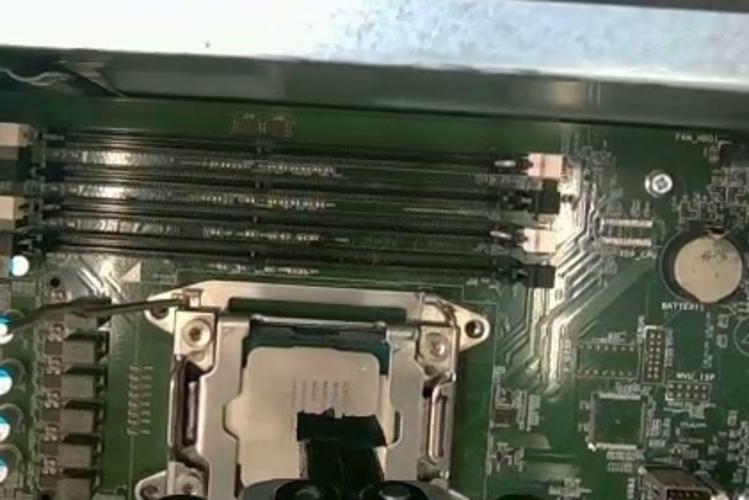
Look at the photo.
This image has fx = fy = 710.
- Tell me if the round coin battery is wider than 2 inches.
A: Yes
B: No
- B: No
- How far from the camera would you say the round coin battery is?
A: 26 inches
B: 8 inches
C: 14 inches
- B: 8 inches
